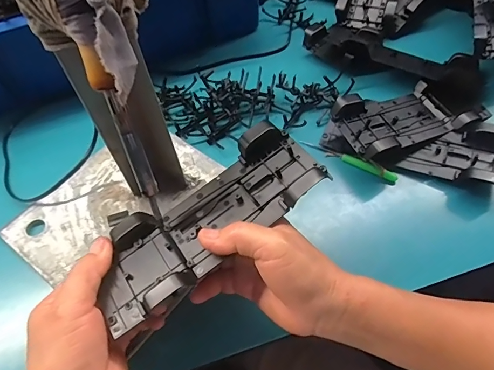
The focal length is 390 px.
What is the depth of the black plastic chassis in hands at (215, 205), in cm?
30.2
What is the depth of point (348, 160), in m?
0.432
